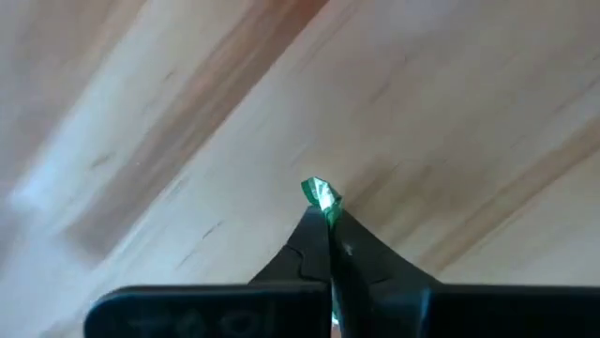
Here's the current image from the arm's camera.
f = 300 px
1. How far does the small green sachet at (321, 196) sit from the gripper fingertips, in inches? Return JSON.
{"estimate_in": 0.4}
